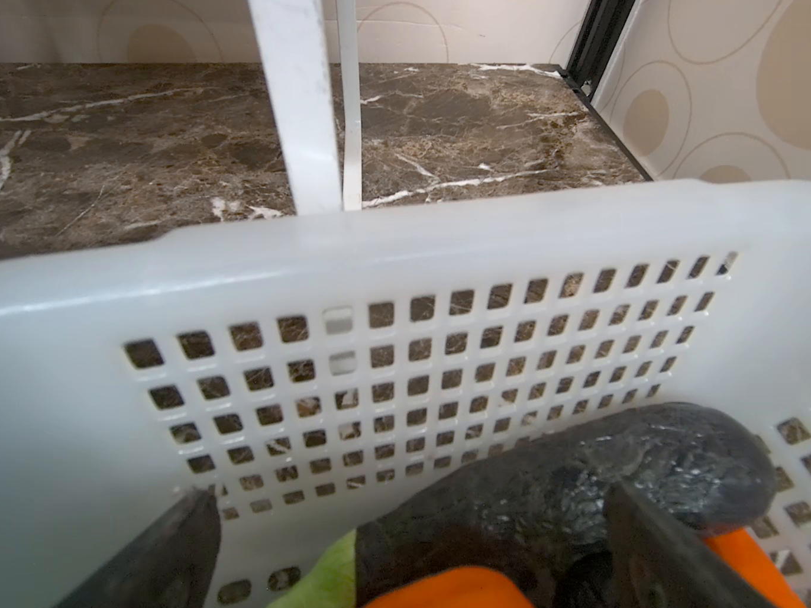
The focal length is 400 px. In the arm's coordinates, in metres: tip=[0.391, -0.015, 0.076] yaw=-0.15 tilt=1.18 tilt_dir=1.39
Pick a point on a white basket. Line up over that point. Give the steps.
White basket: at (29, 329)
Spot straight below the gripper: (400, 535)
Gap right in the picture ≈ -0.074 m
Gap up in the picture ≈ 0.020 m
Picture right, in the arm's axes = (cos(yaw), sin(yaw)) = (cos(-0.15), sin(-0.15)) = (0.989, -0.149)
Picture up, in the arm's axes = (-sin(yaw), cos(yaw)) = (0.149, 0.989)
Move = gap right * picture right + gap up * picture up = -0.074 * (0.989, -0.149) + 0.020 * (0.149, 0.989) = (-0.070, 0.031) m
Target = tip + move = (0.391, -0.015) + (-0.070, 0.031) = (0.321, 0.016) m
Distance to move = sqrt((-0.070)^2 + 0.031^2) = 0.077 m
Lined up to begin with (within 0.02 m)? 0.077 >= 0.02, so no
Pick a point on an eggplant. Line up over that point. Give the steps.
Eggplant: at (675, 458)
Spot straight below the gripper: (400, 535)
Gap right in the picture ≈ 0.082 m
Gap up in the picture ≈ 0.017 m
Picture right, in the arm's axes = (cos(yaw), sin(yaw)) = (cos(-0.15), sin(-0.15)) = (0.989, -0.149)
Picture up, in the arm's axes = (-sin(yaw), cos(yaw)) = (0.149, 0.989)
Move = gap right * picture right + gap up * picture up = 0.082 * (0.989, -0.149) + 0.017 * (0.149, 0.989) = (0.084, 0.005) m
Target = tip + move = (0.391, -0.015) + (0.084, 0.005) = (0.475, -0.010) m
Distance to move = sqrt(0.084^2 + 0.005^2) = 0.084 m
Lined up to begin with (within 0.02 m)? 0.084 >= 0.02, so no
